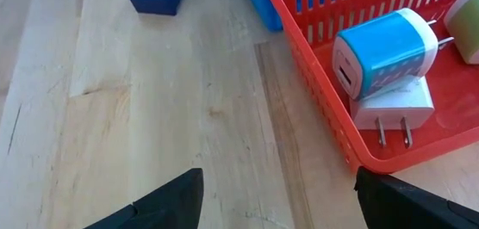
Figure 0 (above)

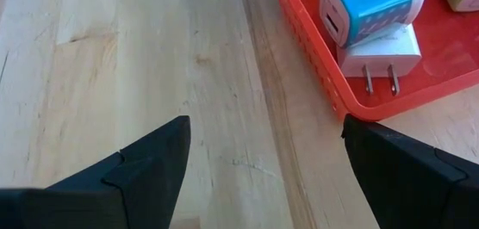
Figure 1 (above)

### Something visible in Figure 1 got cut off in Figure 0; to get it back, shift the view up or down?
down

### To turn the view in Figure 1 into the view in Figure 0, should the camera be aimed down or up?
up

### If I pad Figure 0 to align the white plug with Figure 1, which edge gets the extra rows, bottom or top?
bottom

